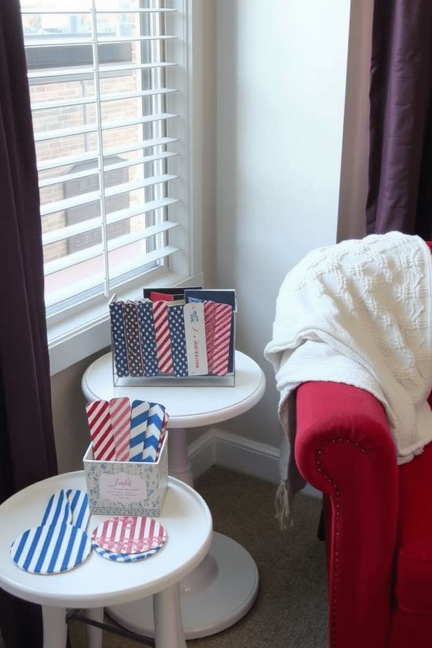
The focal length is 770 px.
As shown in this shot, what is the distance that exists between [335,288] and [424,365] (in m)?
0.28

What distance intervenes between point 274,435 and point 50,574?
1272 mm

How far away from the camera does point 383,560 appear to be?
1491 millimetres

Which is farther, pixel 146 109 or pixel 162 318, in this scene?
pixel 146 109

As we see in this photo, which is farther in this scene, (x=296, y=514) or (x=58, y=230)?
(x=296, y=514)

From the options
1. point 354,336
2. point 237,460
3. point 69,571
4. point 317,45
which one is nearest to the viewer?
point 69,571

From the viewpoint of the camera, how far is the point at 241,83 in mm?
2227

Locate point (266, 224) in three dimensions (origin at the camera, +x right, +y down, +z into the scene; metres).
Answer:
(0.15, -0.29, 2.30)

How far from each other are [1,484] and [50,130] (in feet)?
2.70

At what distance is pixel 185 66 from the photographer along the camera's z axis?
2.14 metres

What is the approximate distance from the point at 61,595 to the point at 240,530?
1073 mm

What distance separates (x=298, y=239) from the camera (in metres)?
2.25

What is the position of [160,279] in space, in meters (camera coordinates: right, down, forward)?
(-0.16, -0.13, 2.27)

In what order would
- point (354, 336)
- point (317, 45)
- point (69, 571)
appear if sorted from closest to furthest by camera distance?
1. point (69, 571)
2. point (354, 336)
3. point (317, 45)

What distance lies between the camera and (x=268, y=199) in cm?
227

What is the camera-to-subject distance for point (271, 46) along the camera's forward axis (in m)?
2.14

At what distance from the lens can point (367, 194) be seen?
2.26 meters

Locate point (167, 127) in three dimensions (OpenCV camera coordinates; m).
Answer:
(-0.14, -0.56, 2.22)

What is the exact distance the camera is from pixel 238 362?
1935 mm

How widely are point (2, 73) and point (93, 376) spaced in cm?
75

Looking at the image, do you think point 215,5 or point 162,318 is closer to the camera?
point 162,318

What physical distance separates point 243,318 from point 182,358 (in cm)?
67

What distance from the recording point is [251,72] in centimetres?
220
